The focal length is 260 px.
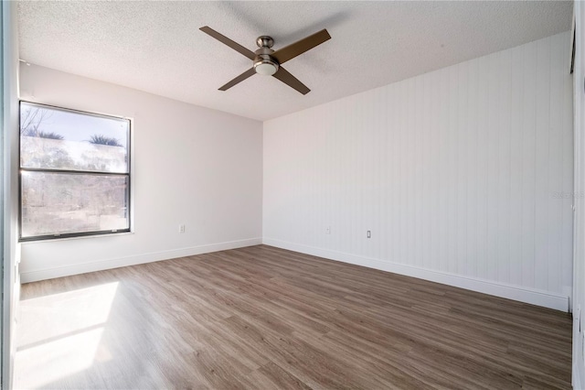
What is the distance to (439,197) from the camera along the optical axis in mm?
3271

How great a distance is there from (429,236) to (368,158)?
1.40 metres

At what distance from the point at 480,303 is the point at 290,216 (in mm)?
3265

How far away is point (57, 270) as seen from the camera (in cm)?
333

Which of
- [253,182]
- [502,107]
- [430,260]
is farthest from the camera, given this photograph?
[253,182]

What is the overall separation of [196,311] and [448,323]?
88.6 inches

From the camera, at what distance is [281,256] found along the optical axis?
4523 mm

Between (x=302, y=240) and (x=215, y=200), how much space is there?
1.84 meters

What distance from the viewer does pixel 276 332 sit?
204cm

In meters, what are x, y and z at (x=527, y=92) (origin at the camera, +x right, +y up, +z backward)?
(2.46, 1.06, -2.68)

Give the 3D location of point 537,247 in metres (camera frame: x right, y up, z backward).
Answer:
(2.50, -0.54, -2.62)

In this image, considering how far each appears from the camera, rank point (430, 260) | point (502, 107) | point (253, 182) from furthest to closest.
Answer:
point (253, 182) > point (430, 260) > point (502, 107)

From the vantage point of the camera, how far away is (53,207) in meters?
3.34

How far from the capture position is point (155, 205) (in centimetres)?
420

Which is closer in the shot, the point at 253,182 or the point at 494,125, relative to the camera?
the point at 494,125

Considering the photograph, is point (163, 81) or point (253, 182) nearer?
point (163, 81)

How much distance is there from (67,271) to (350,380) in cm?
382

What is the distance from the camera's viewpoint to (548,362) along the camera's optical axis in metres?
1.72

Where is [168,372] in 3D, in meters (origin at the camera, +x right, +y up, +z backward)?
(-0.77, -1.10, -1.59)

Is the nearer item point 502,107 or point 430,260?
point 502,107

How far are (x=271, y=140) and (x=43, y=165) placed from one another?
363cm

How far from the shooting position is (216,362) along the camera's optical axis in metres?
1.69

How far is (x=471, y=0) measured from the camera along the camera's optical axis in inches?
82.3
